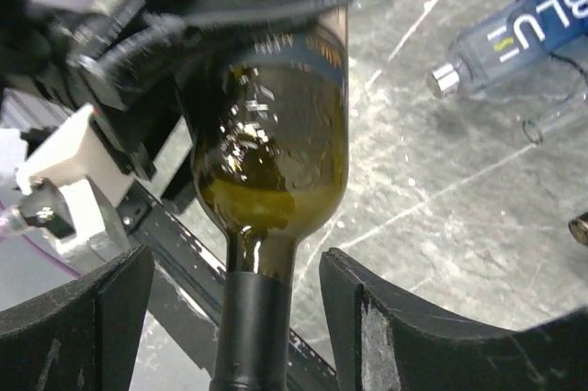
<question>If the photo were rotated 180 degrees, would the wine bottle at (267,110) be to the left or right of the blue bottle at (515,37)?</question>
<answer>right</answer>
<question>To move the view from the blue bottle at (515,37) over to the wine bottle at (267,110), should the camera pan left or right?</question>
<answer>left</answer>
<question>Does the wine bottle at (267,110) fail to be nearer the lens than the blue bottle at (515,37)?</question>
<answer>no</answer>
